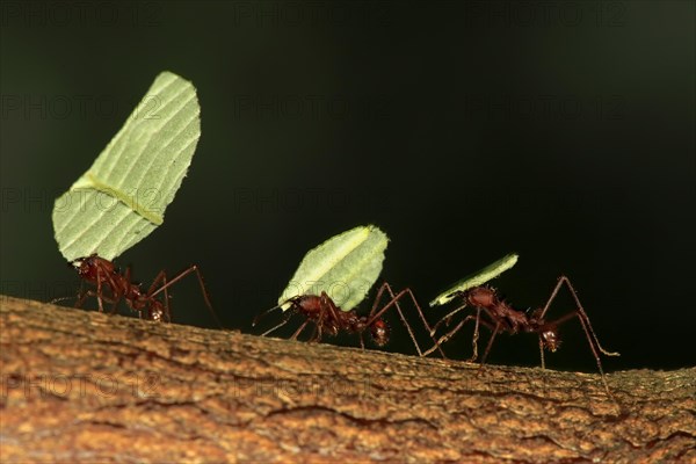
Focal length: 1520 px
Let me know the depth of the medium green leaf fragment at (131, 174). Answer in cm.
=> 10.9 cm.
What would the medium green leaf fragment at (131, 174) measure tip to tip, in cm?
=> 1.6 cm.
